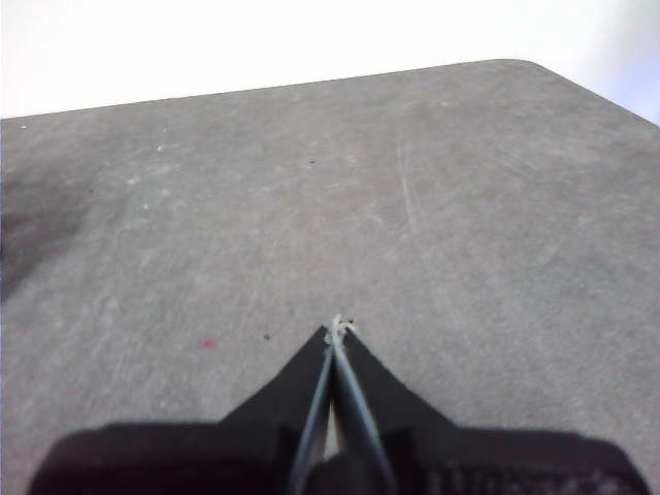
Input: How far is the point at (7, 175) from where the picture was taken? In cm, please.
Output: 51.8 centimeters, roughly.
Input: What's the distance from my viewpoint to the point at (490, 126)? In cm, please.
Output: Maybe 54.1 centimeters.
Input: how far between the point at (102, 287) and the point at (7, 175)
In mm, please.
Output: 282 millimeters
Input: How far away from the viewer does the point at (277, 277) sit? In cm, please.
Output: It's 34.0 centimeters away.
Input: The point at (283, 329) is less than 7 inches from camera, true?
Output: No
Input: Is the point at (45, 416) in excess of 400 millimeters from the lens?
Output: No
